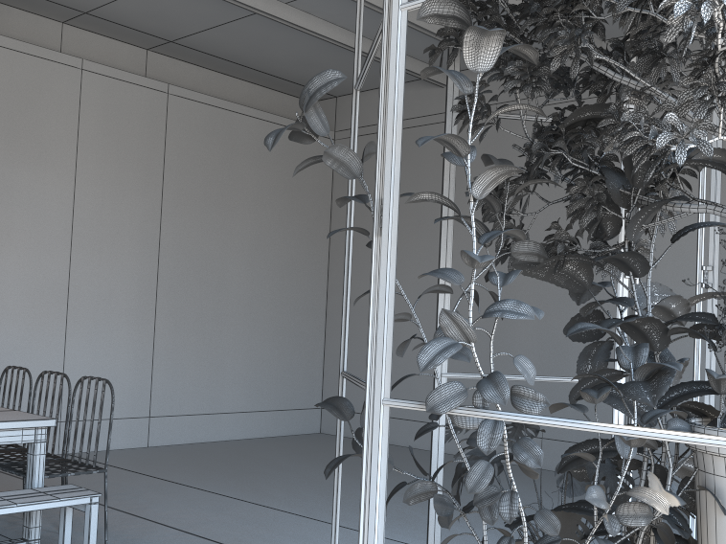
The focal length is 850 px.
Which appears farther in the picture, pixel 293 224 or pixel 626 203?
pixel 293 224

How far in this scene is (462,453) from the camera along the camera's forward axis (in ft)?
8.74

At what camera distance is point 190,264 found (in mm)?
9357

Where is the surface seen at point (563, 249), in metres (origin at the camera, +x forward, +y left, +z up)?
(2.91, -0.69, 0.08)

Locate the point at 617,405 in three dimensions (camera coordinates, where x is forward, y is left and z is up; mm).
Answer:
(2601, -786, -413)

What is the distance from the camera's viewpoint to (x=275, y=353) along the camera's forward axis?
1023cm

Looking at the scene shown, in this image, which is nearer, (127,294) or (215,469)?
(215,469)

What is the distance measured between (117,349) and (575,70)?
23.2ft

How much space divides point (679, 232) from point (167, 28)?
23.1ft

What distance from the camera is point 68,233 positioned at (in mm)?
8326

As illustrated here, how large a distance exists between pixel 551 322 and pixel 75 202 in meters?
4.89

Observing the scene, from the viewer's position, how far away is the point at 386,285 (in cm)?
238

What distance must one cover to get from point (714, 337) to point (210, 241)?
7505mm

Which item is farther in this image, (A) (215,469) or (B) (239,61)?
(B) (239,61)

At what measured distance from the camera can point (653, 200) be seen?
2.87 metres

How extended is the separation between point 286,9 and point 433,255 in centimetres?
324

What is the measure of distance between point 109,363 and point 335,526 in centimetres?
599

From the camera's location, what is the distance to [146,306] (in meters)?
8.94

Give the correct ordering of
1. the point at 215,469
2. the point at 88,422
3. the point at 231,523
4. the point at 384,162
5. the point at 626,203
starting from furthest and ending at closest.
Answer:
1. the point at 88,422
2. the point at 215,469
3. the point at 231,523
4. the point at 626,203
5. the point at 384,162

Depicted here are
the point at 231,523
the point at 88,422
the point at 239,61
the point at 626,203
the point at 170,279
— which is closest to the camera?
the point at 626,203

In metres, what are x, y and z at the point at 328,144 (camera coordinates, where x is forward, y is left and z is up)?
(10.95, 0.43, 1.64)

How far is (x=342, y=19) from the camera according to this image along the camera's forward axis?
8.31m

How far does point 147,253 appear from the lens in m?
8.98
